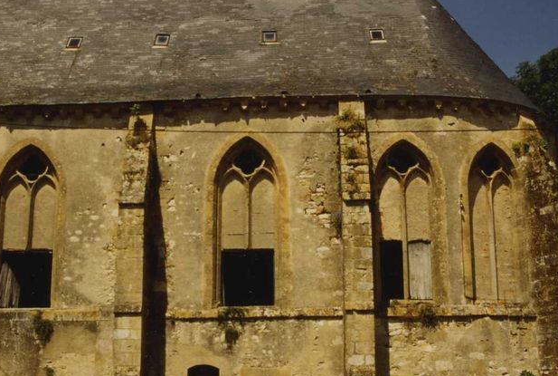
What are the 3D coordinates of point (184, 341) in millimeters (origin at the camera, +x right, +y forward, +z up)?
(-2217, 18462, -3603)

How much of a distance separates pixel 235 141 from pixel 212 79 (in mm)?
1963

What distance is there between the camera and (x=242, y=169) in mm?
19864

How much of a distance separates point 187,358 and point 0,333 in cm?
456

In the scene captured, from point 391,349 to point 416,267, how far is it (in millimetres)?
2172

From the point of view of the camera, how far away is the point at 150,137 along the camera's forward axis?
19422 millimetres

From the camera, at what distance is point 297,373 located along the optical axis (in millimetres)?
18100

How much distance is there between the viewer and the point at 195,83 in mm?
20348

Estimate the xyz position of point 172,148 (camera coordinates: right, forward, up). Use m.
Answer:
(-2.65, 19.70, 0.99)

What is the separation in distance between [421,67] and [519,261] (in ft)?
18.1

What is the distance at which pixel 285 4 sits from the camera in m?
24.1

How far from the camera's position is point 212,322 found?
60.7ft

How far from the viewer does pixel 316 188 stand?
63.1 ft

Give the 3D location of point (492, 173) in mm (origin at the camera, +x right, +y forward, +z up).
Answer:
(5404, 20124, 361)

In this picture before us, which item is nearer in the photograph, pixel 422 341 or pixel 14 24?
pixel 422 341

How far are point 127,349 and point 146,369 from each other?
1133 millimetres

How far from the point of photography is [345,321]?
1768 centimetres

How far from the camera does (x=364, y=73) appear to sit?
802 inches

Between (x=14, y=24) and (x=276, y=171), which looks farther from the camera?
(x=14, y=24)

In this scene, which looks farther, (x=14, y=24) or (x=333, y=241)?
(x=14, y=24)

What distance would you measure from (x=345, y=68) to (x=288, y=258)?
5299 millimetres
